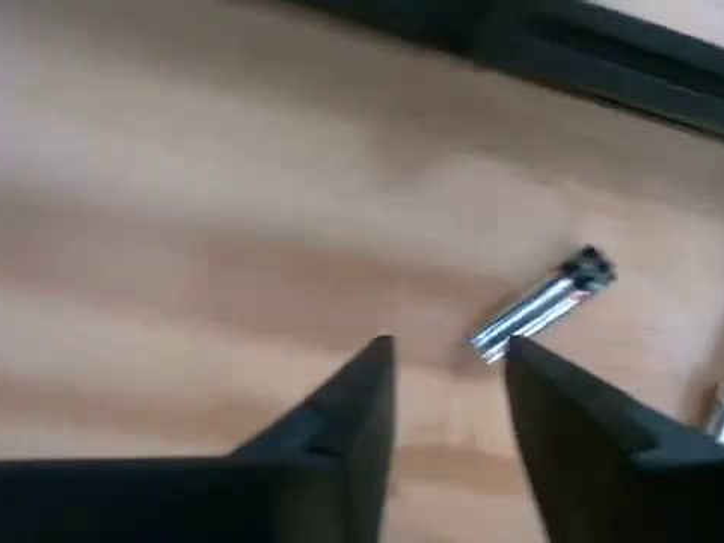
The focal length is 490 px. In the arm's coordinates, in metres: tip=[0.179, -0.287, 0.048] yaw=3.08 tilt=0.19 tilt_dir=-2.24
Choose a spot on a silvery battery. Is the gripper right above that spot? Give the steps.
Silvery battery: pixel (537, 306)
Where the gripper would land: (425, 296)
Error right in the picture: about 0.038 m
Error up in the picture: about -0.005 m
Picture right, in the arm's axes = (cos(yaw), sin(yaw)) = (cos(3.08), sin(3.08)) = (-0.998, 0.062)
Picture up, in the arm's axes = (-sin(yaw), cos(yaw)) = (-0.062, -0.998)
Move = error right * picture right + error up * picture up = 0.038 * (-0.998, 0.062) + (-0.005) * (-0.062, -0.998) = (-0.038, 0.007) m
New position = tip + move = (0.179, -0.287) + (-0.038, 0.007) = (0.141, -0.280) m
Length of the move = sqrt((-0.038)^2 + 0.007^2) = 0.039 m
Lined up (within 0.02 m)? 0.039 >= 0.02, so no
